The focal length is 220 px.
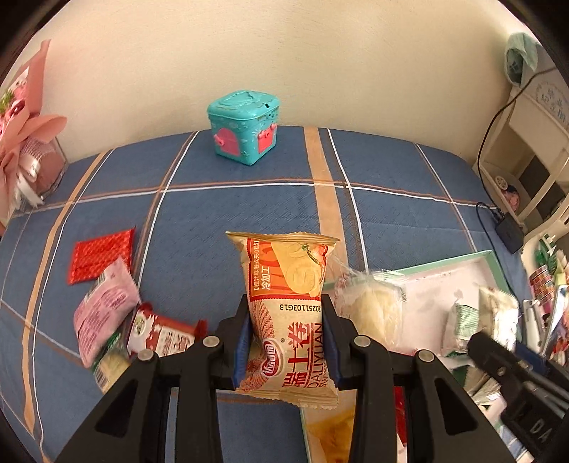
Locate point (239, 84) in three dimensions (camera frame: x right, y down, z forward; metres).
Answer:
(-0.079, -0.283, 0.305)

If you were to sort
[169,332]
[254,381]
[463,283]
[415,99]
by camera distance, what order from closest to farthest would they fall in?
[254,381] < [169,332] < [463,283] < [415,99]

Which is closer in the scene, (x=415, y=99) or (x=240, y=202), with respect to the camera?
(x=240, y=202)

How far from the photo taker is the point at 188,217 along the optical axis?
231mm

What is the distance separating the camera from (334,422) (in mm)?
114

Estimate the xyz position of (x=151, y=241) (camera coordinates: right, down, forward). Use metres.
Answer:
(-0.147, -0.004, 0.213)

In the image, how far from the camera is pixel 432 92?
0.28m

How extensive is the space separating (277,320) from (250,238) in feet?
0.15

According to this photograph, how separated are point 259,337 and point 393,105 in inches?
17.96

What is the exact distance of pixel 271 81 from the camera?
30.4 centimetres

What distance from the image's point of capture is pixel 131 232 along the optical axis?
0.689 ft

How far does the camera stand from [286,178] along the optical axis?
10.57 inches

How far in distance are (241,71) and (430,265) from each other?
40.2cm

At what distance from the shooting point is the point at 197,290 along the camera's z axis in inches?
7.47

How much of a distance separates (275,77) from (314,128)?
4.65 inches

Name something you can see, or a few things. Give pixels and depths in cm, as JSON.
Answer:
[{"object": "orange swiss-roll packet", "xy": [288, 317], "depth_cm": 9.0}]

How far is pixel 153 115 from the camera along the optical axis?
323 mm
